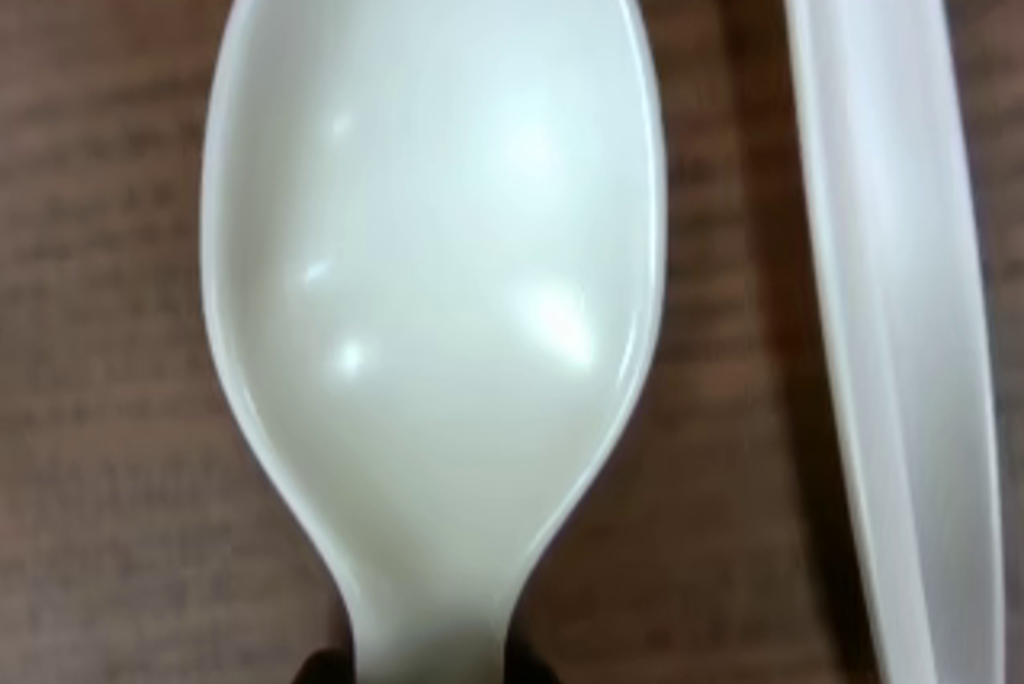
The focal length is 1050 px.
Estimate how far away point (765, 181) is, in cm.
7.9
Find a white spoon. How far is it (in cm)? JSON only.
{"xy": [431, 168], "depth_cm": 7.5}
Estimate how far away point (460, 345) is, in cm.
7.9
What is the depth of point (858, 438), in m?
0.083
